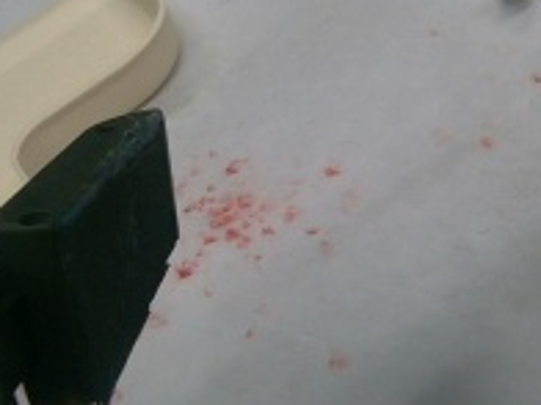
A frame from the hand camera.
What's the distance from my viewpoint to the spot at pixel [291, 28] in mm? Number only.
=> 224
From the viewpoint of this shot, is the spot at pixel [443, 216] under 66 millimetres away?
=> No.
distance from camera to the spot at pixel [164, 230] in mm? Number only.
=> 110
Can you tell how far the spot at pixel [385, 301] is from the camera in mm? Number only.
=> 147
